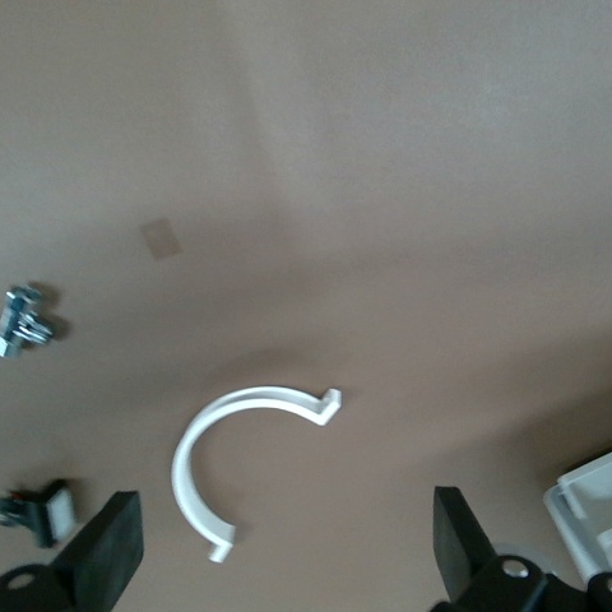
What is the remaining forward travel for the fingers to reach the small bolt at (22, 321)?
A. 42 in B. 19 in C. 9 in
C
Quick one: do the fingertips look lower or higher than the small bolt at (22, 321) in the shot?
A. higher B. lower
B
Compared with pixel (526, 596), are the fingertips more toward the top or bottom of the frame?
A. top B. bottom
A
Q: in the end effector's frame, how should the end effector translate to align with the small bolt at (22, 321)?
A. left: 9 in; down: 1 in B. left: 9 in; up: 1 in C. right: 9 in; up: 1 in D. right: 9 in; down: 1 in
B
